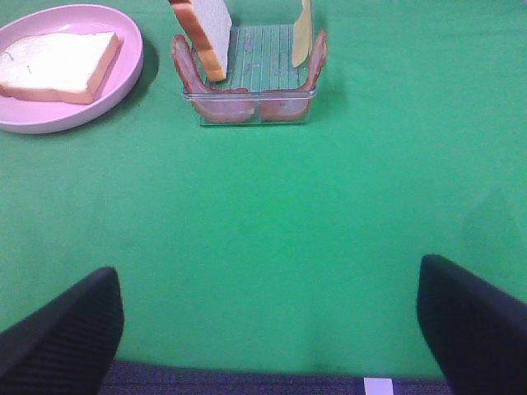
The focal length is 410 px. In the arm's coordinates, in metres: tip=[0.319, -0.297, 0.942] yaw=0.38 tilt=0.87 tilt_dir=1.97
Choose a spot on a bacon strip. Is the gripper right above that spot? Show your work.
Bacon strip: at (220, 111)
Where the gripper would land: (262, 362)
Offset right in the picture ≈ -0.042 m
Offset up in the picture ≈ 0.234 m
Picture right, in the arm's axes = (cos(yaw), sin(yaw)) = (cos(0.38), sin(0.38)) = (0.929, 0.371)
Picture up, in the arm's axes = (-sin(yaw), cos(yaw)) = (-0.371, 0.929)
Move = offset right × picture right + offset up × picture up = -0.042 × (0.929, 0.371) + 0.234 × (-0.371, 0.929) = (-0.126, 0.202) m
New position = tip + move = (0.319, -0.297) + (-0.126, 0.202) = (0.193, -0.095) m
Length of the move = √((-0.126)² + 0.202²) = 0.238 m
Lined up (within 0.02 m)? 0.238 ≥ 0.02, so no
